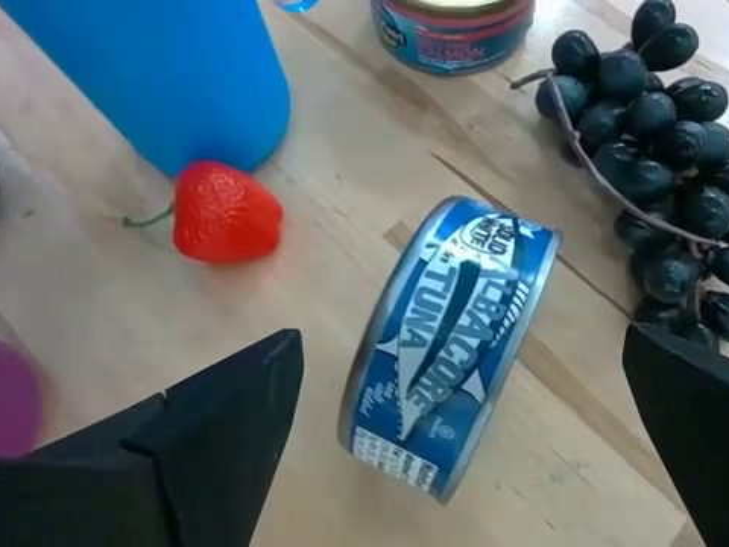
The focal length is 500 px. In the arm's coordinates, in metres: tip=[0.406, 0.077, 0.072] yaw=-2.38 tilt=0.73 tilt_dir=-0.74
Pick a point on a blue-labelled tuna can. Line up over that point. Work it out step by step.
Blue-labelled tuna can: at (447, 365)
Where the gripper would land: (475, 354)
Offset right in the image ~ -0.006 m
Offset up in the image ~ -0.002 m
Image right, in the arm's axes = (cos(yaw), sin(yaw)) = (cos(-2.38), sin(-2.38)) = (-0.724, -0.690)
Image up, in the arm's axes = (-sin(yaw), cos(yaw)) = (0.690, -0.724)
Move = offset right * image right + offset up * image up = -0.006 * (-0.724, -0.690) + (-0.002) * (0.690, -0.724) = (0.003, 0.006) m
Target = tip + move = (0.406, 0.077) + (0.003, 0.006) = (0.409, 0.083) m
Distance to move = sqrt(0.003**2 + 0.006**2) = 0.007 m
Lined up already (within 0.02 m)? 0.007 < 0.02, so yes
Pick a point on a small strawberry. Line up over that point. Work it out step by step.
Small strawberry: at (227, 215)
Where the gripper would land: (475, 354)
Offset right in the image ~ -0.088 m
Offset up in the image ~ 0.063 m
Image right, in the arm's axes = (cos(yaw), sin(yaw)) = (cos(-2.38), sin(-2.38)) = (-0.724, -0.690)
Image up, in the arm's axes = (-sin(yaw), cos(yaw)) = (0.690, -0.724)
Move = offset right * image right + offset up * image up = -0.088 * (-0.724, -0.690) + 0.063 * (0.690, -0.724) = (0.107, 0.015) m
Target = tip + move = (0.406, 0.077) + (0.107, 0.015) = (0.513, 0.092) m
Distance to move = sqrt(0.107**2 + 0.015**2) = 0.108 m
Lined up already (within 0.02 m)? 0.108 >= 0.02, so no
